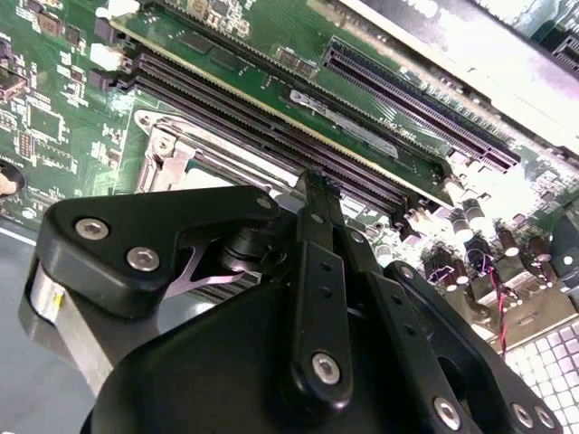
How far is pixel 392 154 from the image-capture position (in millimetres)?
138

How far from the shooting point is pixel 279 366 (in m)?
0.065

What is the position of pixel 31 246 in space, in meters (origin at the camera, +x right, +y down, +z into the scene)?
(-0.162, 0.020, 0.224)

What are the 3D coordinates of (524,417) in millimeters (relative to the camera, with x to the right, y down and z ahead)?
(51, 43, 76)

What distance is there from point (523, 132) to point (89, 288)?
16.2 cm

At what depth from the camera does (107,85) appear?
5.39 inches

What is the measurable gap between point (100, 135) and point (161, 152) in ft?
0.109

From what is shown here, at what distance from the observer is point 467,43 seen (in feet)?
0.218

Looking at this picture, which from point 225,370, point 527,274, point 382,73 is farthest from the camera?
point 527,274

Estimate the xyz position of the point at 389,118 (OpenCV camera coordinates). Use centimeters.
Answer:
(4.2, -4.0, 14.9)

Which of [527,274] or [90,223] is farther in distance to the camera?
[527,274]

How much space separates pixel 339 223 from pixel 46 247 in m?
0.089

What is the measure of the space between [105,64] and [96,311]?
0.336ft

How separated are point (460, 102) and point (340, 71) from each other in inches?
1.98

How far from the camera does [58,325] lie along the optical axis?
2.93 inches

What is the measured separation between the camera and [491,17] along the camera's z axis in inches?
2.51

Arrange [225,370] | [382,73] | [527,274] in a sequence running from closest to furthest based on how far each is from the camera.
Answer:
[225,370]
[382,73]
[527,274]

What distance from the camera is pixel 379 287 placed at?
0.093 metres

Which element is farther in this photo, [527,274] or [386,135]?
[527,274]

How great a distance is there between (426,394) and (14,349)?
32.9 cm

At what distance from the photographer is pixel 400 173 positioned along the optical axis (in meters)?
0.132

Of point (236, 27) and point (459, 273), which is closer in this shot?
point (236, 27)

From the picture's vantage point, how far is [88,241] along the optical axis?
0.224 feet
